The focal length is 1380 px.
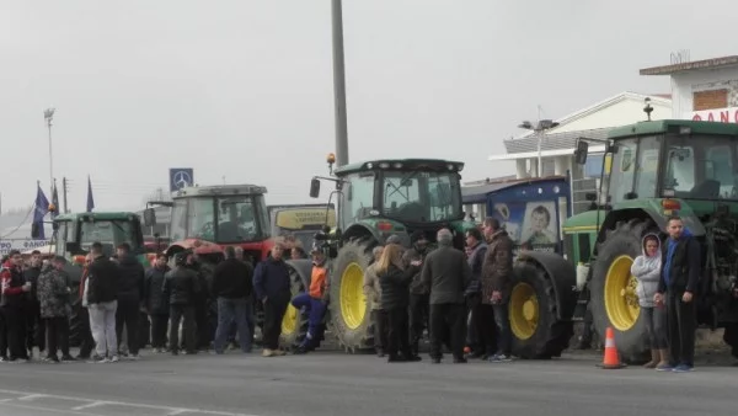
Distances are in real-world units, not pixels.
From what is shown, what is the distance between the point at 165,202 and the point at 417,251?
10110 millimetres

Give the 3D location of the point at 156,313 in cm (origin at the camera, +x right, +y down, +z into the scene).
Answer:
(-364, 181, 2364)

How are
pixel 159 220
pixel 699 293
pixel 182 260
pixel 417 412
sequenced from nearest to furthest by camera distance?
1. pixel 417 412
2. pixel 699 293
3. pixel 182 260
4. pixel 159 220

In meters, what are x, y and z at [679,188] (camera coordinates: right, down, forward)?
(3.83, -0.24, 16.98)

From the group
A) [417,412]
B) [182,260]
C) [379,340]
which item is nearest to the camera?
[417,412]

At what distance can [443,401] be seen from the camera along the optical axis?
13.3 metres

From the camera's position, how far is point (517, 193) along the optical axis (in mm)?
32938

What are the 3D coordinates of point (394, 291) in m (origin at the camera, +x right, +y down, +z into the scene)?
(0.35, 1.14, 18.91)

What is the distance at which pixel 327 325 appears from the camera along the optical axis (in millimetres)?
22266

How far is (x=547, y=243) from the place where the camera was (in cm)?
3184

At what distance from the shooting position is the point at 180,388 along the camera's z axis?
15.9 meters

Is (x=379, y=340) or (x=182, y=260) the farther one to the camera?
(x=182, y=260)

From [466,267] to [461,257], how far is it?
0.51 feet

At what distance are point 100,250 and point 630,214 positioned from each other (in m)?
8.67

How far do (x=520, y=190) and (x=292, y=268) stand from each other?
1095 centimetres

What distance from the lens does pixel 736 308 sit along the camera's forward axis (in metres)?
16.5

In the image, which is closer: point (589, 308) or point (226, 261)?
point (589, 308)

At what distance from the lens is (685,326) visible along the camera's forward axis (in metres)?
15.6

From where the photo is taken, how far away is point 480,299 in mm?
18891

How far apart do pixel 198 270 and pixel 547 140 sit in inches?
1614

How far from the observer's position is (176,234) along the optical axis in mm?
28344

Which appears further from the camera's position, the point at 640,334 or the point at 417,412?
the point at 640,334

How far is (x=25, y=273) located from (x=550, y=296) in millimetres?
9350
